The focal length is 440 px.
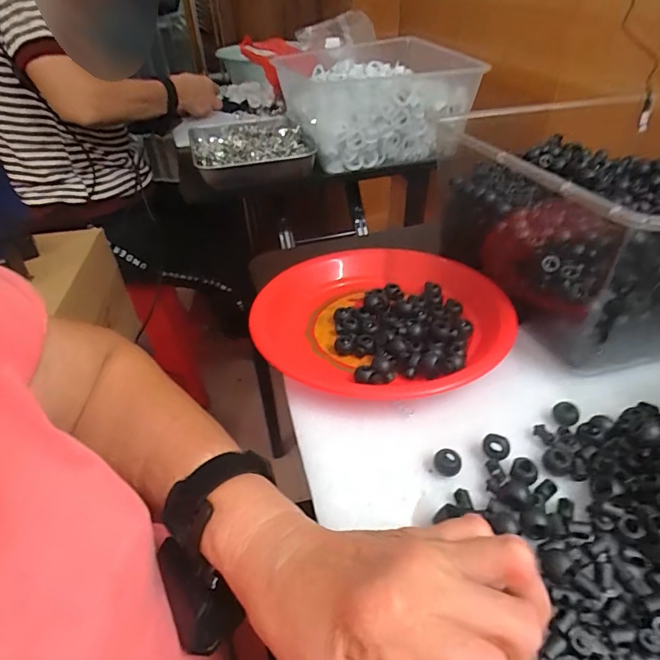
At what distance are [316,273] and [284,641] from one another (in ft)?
1.117

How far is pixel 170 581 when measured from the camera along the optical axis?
9.94 inches

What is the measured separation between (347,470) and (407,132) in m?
0.597

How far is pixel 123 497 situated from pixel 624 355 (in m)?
0.365

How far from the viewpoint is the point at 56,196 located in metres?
0.890

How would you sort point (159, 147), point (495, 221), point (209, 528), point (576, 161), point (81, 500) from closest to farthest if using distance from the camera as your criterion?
point (81, 500) → point (209, 528) → point (495, 221) → point (576, 161) → point (159, 147)

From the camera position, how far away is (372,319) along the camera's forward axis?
40.2cm

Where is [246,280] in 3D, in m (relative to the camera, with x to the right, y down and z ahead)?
(-0.176, -0.105, 0.937)

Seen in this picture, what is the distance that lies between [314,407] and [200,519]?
124 millimetres

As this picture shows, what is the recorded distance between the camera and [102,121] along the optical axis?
77.8 centimetres

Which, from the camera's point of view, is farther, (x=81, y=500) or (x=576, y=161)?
(x=576, y=161)

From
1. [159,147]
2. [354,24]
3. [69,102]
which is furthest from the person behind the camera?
[159,147]

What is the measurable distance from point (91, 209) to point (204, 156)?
0.343 metres

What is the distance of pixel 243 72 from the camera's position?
114.0cm

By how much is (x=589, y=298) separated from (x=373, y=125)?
0.487 m

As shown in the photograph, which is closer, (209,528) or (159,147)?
(209,528)

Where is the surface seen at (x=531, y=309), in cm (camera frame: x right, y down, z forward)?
(18.6, -1.9, 40.8)

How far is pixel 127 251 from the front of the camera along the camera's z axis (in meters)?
0.927

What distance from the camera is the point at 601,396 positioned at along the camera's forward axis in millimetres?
351

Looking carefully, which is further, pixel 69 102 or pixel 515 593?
pixel 69 102

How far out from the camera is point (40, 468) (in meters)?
0.196

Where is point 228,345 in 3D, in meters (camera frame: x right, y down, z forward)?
(-0.295, 0.044, 1.284)

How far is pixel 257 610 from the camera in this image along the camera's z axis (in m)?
0.200
